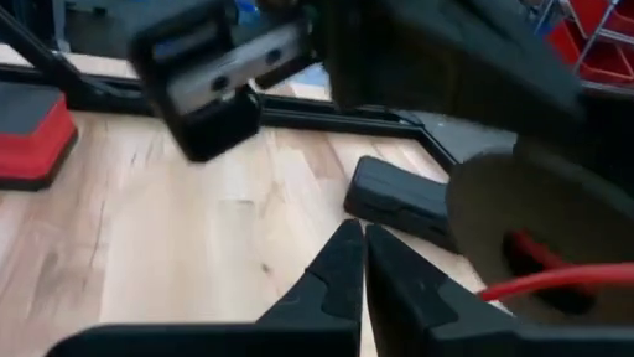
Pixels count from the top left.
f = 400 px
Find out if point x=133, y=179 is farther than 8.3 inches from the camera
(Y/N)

Y.

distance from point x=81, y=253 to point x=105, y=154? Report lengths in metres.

Estimated: 0.148 metres.

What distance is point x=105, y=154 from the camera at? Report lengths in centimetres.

Looks like 44.0 centimetres.

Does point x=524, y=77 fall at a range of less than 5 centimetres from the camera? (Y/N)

N.

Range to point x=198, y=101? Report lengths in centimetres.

Estimated at 12.8 centimetres.

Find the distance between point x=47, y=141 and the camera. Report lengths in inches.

Roughly 14.9 inches.

